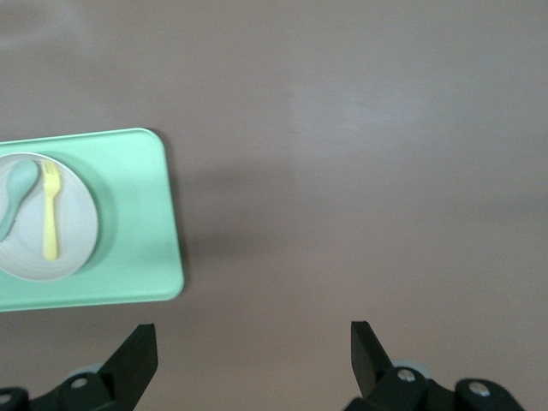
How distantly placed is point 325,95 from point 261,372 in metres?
0.447

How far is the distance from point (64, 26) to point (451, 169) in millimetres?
584

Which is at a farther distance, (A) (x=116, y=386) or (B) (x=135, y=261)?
(B) (x=135, y=261)

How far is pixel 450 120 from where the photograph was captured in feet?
1.508

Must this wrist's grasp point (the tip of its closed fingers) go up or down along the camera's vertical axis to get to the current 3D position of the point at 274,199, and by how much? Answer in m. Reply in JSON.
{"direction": "up", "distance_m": 0.071}

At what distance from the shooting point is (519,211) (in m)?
0.478

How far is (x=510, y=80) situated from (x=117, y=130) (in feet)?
1.813

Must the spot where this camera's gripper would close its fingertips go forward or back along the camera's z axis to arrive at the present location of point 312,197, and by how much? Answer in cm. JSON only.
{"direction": "forward", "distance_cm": 32.5}

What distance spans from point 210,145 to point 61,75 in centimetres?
23.7

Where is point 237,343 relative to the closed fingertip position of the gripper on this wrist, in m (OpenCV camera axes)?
(-0.052, 0.163, 0.374)

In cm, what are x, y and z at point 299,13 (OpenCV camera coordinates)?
(3.1, -26.1, 44.4)

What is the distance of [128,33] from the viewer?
459 mm

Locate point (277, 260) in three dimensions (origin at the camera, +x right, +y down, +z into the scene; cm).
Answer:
(0.3, 8.3, 50.9)

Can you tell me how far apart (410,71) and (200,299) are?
457 mm

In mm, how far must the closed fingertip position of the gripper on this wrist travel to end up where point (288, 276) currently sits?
354

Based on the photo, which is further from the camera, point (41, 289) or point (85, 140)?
point (41, 289)

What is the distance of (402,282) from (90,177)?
0.498 metres

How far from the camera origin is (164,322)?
537 millimetres

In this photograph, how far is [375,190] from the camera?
0.482m

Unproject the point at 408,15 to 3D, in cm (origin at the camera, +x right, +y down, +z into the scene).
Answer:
(17.6, -25.5, 43.8)

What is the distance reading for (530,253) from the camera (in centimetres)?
48.8

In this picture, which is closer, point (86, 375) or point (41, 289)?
point (86, 375)

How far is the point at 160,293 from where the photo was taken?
1.714 feet

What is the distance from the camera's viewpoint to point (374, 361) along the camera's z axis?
0.115 m

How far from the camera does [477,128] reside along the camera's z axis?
0.460 metres

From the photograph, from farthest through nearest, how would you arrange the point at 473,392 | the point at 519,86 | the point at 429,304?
the point at 429,304 → the point at 519,86 → the point at 473,392

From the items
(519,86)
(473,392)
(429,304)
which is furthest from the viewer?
(429,304)
